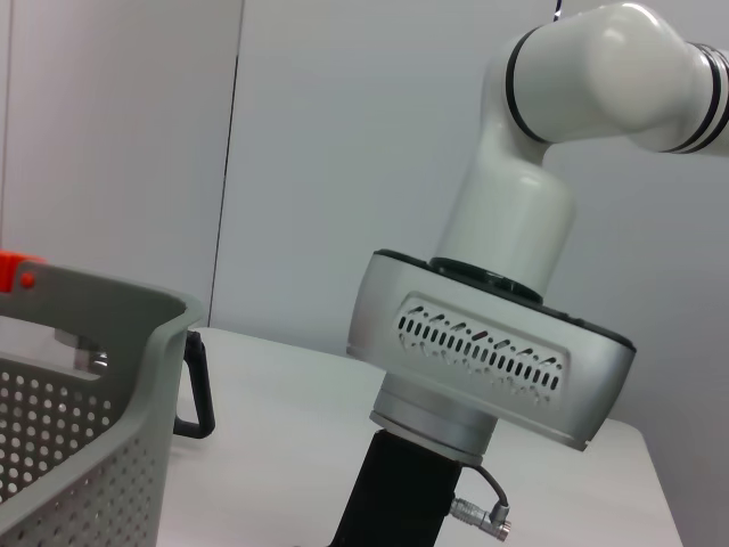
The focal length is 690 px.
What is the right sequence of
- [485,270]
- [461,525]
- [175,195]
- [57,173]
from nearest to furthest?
[485,270] < [461,525] < [57,173] < [175,195]

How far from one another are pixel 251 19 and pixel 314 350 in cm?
44.4

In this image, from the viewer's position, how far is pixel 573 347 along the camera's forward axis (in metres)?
0.313

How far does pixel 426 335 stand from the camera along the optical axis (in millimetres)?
327

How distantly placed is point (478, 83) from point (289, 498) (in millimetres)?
560

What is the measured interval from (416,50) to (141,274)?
433 mm

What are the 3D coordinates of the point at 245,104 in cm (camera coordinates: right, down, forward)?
(-14.7, -23.0, 92.0)

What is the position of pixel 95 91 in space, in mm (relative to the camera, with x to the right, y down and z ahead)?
(-247, -176, 661)

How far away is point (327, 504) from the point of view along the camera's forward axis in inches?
21.84

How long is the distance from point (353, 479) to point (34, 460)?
26.8 cm

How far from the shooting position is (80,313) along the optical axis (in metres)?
0.406

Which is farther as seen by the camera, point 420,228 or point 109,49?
point 420,228

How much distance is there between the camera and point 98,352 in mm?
544

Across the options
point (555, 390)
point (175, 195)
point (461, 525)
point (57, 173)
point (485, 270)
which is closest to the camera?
point (555, 390)

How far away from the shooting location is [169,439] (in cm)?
36.4

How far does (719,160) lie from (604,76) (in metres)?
0.586

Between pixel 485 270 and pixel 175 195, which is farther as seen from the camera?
pixel 175 195

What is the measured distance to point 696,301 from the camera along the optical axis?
34.10 inches

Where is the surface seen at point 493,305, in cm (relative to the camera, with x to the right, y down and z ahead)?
(6.3, 1.3, 32.2)

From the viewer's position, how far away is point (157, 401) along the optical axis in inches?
12.81

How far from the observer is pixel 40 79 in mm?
591

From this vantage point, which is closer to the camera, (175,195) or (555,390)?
(555,390)

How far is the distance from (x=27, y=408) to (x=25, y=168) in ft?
0.846
